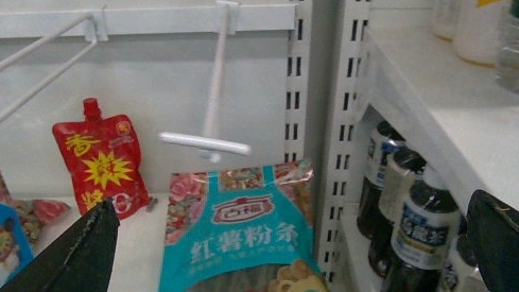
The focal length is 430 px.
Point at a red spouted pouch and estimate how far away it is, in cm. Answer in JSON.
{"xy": [99, 147], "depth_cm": 53.6}
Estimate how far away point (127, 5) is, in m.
0.485
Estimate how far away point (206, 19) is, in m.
0.476
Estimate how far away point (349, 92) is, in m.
0.572
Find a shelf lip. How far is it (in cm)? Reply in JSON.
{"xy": [483, 134], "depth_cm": 30.4}
